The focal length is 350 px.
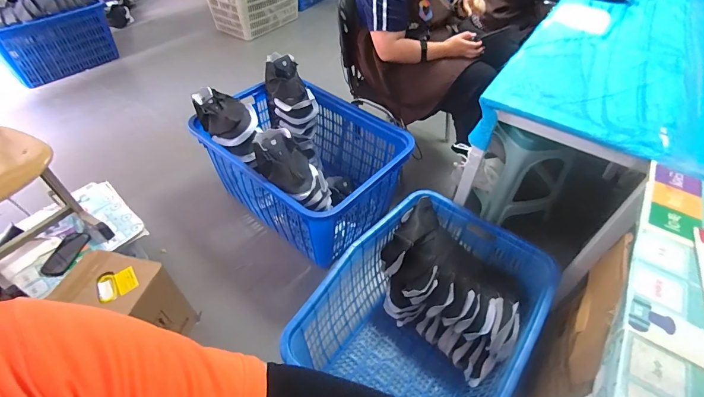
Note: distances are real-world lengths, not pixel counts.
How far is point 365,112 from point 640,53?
3.268 feet

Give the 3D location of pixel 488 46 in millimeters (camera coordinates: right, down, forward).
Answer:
(509, -569, 1310)

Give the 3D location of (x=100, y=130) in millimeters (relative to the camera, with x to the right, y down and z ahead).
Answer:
(-1426, -385, 1983)

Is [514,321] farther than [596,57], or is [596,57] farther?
[596,57]

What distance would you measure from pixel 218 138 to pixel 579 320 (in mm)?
1346

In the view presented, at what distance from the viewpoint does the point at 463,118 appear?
1.396 m

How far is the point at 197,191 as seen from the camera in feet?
5.887

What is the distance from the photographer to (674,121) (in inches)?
35.23

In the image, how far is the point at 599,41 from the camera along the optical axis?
124.2 cm

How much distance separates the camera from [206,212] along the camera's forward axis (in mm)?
1732

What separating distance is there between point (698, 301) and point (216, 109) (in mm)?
1449

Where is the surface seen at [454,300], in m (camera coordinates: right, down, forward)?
(0.328, 0.324, 1.115)

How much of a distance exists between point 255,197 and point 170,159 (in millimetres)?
673

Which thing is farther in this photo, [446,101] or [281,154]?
[446,101]

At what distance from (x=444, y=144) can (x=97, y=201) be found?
1.695 m

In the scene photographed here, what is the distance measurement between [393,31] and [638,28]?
92.9 cm

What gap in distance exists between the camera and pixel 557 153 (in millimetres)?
1338

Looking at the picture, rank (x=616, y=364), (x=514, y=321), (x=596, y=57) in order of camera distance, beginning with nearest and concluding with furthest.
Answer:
1. (x=616, y=364)
2. (x=514, y=321)
3. (x=596, y=57)

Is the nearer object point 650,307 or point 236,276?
point 650,307

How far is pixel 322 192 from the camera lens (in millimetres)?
1300

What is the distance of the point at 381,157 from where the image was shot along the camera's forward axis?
1.605 m

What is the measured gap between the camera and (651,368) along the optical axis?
19.52 inches

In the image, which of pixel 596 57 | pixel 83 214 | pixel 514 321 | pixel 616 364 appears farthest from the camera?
pixel 83 214
